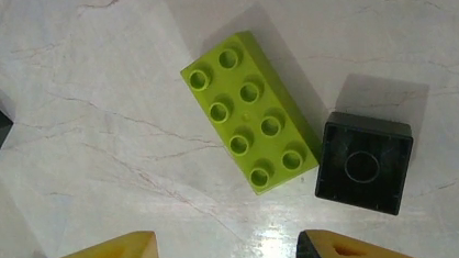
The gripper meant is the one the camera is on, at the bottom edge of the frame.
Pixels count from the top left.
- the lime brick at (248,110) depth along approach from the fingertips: 9 centimetres
